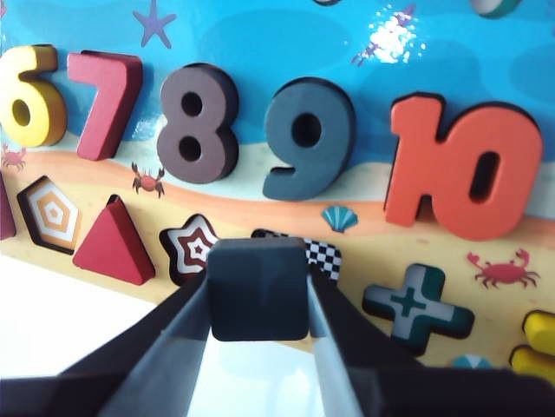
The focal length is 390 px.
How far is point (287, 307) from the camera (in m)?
0.126
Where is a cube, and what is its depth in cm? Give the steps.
Position in the image: (258, 289)
Edge pixels: (256, 236), (258, 340)
Apparent size = √((258 − 256)² + (340 − 236)²) = 104 px
Real size ≈ 3.4 cm
Depth = focal length × real size / apparent size = 390 × 3.4 / 104 = 12.8 cm
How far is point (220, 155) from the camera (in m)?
0.132
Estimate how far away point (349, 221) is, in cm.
13.2
